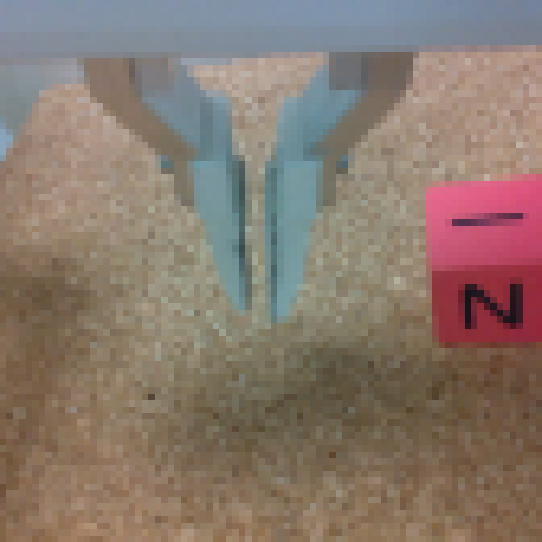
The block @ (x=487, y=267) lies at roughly 7 inches from the camera.
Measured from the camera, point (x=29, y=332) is 10 inches away.
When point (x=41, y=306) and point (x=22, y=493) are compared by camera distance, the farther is point (x=41, y=306).
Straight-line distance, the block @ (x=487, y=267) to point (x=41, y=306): 7 inches.
